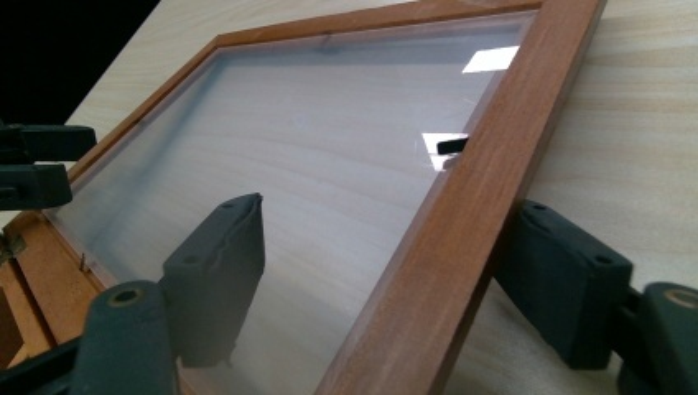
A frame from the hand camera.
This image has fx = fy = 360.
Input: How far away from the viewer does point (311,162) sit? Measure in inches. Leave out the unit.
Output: 6.9
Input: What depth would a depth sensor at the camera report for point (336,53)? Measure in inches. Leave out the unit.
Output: 8.2
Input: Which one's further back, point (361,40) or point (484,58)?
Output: point (361,40)
